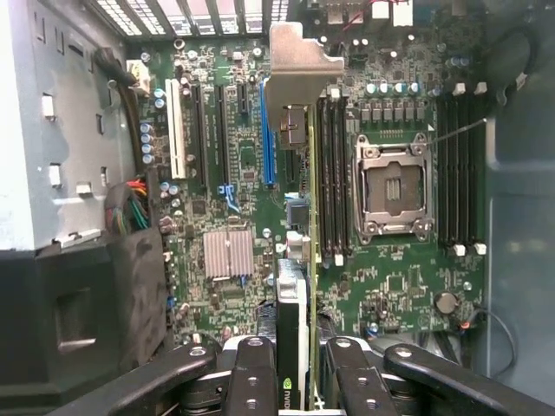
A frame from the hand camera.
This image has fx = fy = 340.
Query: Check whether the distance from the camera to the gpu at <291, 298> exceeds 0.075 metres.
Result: yes
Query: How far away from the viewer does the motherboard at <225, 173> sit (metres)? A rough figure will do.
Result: Somewhere near 0.31 metres.
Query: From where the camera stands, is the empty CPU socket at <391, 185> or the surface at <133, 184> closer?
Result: Should be the surface at <133, 184>.
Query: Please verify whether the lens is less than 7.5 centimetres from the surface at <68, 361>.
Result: no
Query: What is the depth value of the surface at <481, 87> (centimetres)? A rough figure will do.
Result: Roughly 30 centimetres from the viewpoint.
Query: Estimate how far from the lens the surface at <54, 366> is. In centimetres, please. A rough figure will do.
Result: 18 centimetres from the camera.
